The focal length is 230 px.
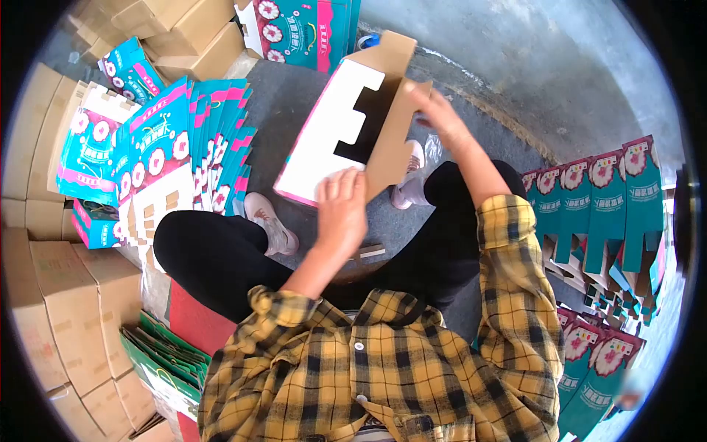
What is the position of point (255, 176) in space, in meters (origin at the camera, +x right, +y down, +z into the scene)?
(-0.327, -0.152, 0.747)

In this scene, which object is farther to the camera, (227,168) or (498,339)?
(227,168)

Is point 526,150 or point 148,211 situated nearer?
point 148,211

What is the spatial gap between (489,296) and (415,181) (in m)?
0.40

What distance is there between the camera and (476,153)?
265 millimetres

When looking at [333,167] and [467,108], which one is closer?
[333,167]

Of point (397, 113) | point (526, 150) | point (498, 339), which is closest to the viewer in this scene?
point (498, 339)

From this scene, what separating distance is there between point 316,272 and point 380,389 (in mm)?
185

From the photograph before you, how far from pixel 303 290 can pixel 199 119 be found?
64.1 cm

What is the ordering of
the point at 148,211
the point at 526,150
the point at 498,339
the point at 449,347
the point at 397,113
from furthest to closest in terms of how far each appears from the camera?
the point at 526,150, the point at 148,211, the point at 397,113, the point at 449,347, the point at 498,339

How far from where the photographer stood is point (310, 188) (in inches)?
14.90

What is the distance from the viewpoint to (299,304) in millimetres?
301

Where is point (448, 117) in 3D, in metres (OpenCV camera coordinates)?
(0.144, -0.146, 0.275)

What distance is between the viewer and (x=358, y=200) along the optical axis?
0.34m

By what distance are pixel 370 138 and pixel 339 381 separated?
1.261 ft

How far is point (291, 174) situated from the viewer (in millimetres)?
381

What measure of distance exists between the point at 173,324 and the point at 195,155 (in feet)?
2.43

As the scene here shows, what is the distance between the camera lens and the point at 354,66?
0.40 metres

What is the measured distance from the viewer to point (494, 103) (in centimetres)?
71.3

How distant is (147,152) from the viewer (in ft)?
1.73

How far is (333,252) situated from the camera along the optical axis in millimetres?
325

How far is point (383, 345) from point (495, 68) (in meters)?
0.89

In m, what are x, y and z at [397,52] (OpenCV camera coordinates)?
(0.101, -0.335, 0.352)
